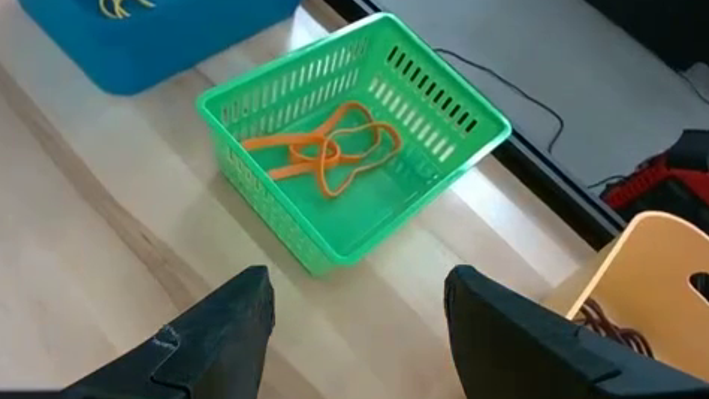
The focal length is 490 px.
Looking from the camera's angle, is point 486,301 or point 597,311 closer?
point 486,301

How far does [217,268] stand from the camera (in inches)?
9.97

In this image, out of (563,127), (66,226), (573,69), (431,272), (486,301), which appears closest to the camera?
(486,301)

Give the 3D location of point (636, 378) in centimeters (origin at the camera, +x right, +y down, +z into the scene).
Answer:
(3.5, 2.3, 6.3)

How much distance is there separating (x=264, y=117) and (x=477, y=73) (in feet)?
5.366

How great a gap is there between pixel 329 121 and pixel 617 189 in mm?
1408

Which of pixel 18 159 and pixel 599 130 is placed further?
pixel 599 130

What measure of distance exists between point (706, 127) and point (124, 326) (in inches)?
95.30

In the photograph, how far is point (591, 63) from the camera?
205.1 centimetres

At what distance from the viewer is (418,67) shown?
0.316m

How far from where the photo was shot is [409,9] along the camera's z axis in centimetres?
186.5

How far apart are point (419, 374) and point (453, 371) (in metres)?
0.021

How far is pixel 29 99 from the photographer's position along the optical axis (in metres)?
0.266

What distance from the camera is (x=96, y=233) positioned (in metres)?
0.241

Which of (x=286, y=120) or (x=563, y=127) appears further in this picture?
(x=563, y=127)

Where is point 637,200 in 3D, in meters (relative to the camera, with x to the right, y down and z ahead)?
(0.786, 0.005, 1.404)

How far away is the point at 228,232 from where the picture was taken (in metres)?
0.266

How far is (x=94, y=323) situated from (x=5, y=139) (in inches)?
4.61

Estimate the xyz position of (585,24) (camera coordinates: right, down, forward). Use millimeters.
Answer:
(1005, -764, 2195)

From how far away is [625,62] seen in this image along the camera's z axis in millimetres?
2134

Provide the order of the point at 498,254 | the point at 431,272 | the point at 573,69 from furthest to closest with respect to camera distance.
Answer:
the point at 573,69 > the point at 498,254 > the point at 431,272

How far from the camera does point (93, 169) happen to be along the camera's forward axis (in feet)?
0.846
